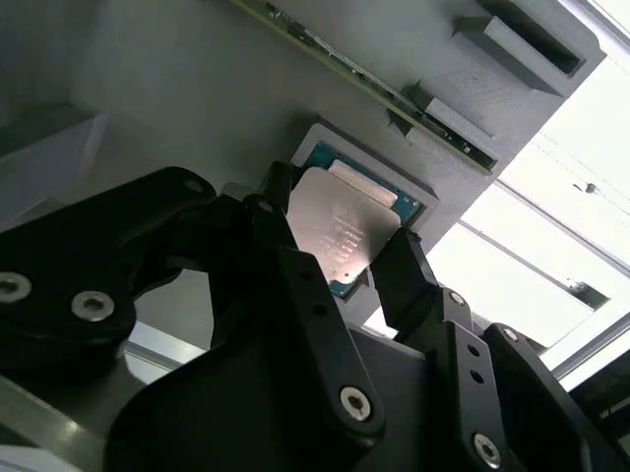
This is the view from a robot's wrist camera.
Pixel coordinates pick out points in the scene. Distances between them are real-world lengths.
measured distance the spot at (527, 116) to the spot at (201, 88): 4.7 inches
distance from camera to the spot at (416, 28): 5.2 inches
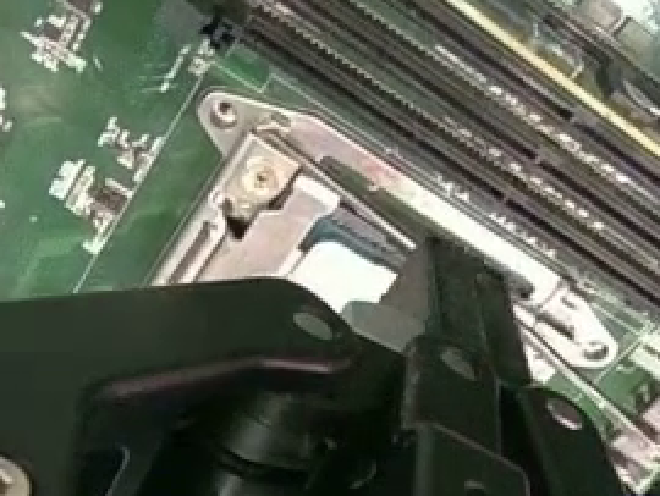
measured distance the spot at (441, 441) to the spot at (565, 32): 4.1 inches
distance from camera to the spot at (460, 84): 7.2 inches
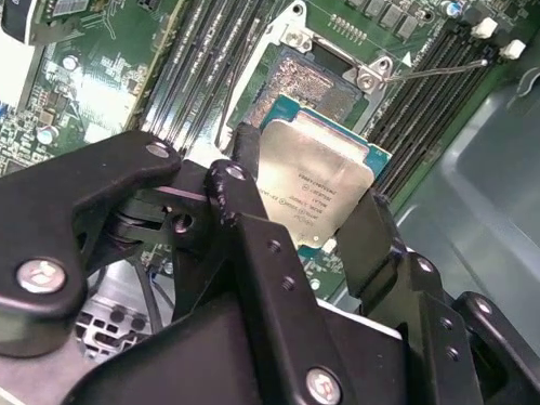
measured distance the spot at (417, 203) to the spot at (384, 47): 3.8 inches
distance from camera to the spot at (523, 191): 7.7 inches
